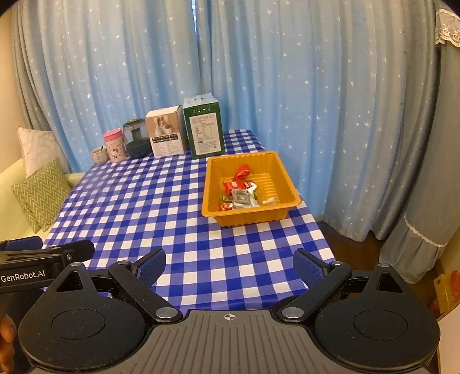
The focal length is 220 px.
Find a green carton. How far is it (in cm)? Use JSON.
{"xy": [201, 112], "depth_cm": 69.4}
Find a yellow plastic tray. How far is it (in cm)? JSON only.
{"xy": [272, 179], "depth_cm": 62.7}
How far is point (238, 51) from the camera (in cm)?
81.9
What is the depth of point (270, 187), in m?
0.61
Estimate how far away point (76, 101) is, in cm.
105.5
